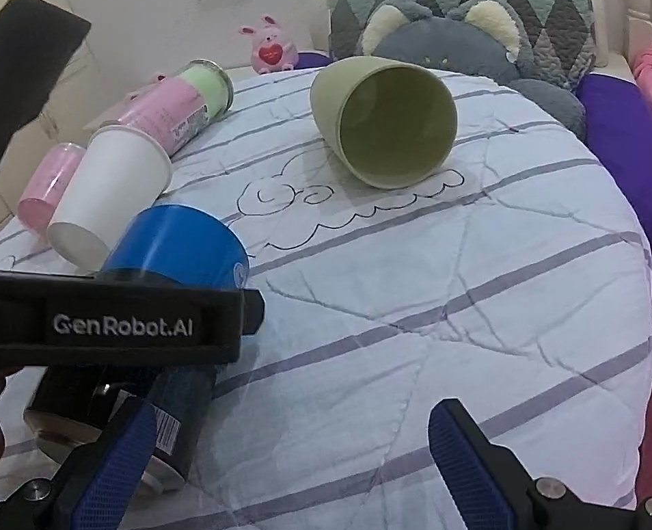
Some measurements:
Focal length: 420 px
> Is it the case that the spot at pixel x=453, y=63 lies farther from the camera than the spot at pixel x=221, y=71? Return a boolean.
True
> From this vantage point, how far off is the spot at pixel x=399, y=424?
Roughly 14.5 cm
> depth from camera for the spot at pixel x=597, y=111
Roughly 59.0 cm
